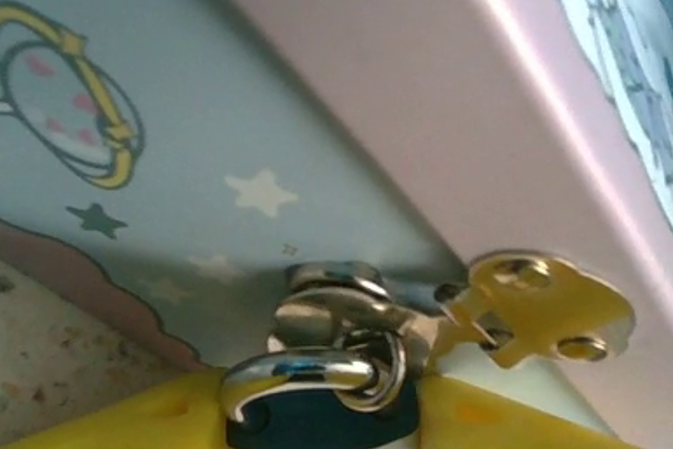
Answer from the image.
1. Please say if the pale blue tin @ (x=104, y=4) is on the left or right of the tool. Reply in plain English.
Relative to the gripper, the pale blue tin @ (x=104, y=4) is on the left.
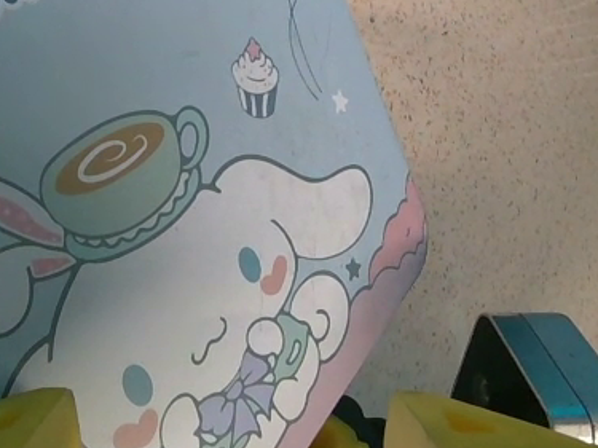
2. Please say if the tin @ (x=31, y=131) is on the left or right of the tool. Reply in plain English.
Relative to the gripper, the tin @ (x=31, y=131) is on the left.
